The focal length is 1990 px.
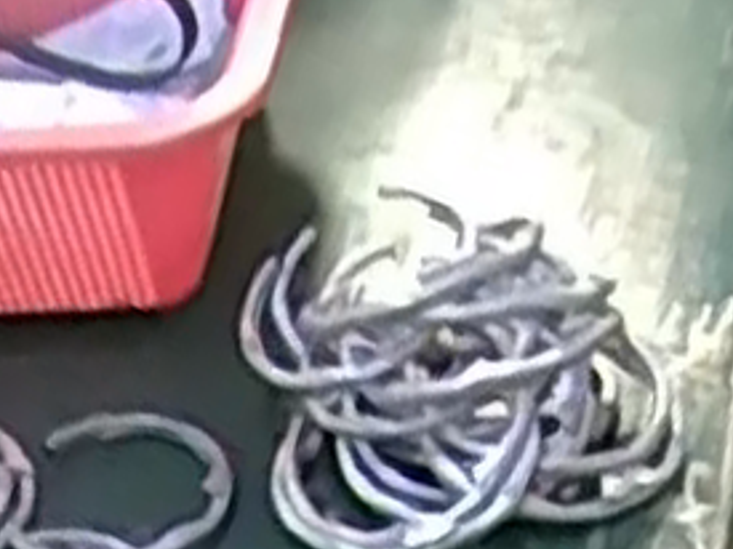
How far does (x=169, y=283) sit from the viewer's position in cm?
55.4

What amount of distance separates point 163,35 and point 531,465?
221mm

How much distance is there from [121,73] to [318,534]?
0.21m

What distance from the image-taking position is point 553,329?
49.4 cm

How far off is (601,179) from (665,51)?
0.05 metres

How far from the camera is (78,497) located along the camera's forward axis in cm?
51.9

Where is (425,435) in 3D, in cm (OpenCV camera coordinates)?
(1.4, 4.0, 49.3)

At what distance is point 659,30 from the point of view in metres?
0.67

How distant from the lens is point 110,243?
0.54 m

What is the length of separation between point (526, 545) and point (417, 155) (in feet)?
0.63

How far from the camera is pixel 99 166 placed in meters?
0.51

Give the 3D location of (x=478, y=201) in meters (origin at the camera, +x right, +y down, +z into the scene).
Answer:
(0.036, -0.023, 0.654)

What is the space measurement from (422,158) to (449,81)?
3.7 centimetres

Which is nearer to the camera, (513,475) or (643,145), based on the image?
(513,475)

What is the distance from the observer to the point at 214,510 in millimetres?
491

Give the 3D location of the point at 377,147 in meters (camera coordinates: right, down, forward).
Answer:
(0.003, -0.040, 0.634)

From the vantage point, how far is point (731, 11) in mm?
666

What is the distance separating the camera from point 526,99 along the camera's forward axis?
65.2cm
